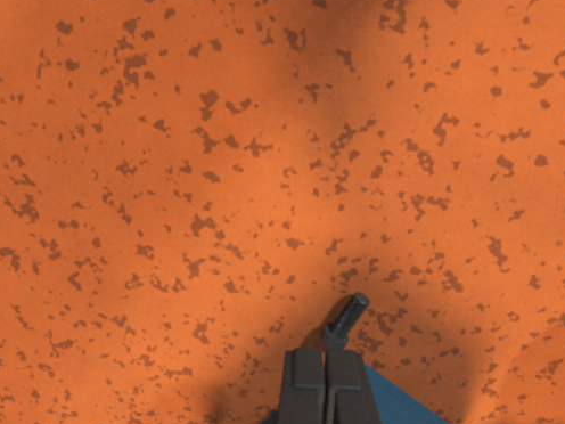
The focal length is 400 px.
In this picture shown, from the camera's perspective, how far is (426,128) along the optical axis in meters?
0.145

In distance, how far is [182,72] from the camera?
0.485 ft

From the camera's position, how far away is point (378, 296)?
172 millimetres

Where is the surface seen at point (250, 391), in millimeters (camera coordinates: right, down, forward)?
(-17, 92, 200)

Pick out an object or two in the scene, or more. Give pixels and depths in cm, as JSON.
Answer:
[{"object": "bolt", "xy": [344, 323], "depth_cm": 16.7}]

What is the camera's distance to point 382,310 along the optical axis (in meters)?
0.174

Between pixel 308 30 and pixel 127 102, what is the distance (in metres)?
0.073

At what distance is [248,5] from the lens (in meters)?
0.137

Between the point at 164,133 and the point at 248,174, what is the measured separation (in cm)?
3.6

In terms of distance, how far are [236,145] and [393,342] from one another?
0.113 meters

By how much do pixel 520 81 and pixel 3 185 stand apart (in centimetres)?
20.7

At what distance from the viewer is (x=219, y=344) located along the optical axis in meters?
0.191

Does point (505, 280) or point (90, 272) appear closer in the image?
point (505, 280)

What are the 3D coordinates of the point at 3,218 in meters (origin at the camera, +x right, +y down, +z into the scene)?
(-0.124, 0.003, 0.179)

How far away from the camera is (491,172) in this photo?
14.8cm

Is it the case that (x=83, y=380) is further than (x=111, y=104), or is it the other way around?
(x=83, y=380)

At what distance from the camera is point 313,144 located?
151 mm
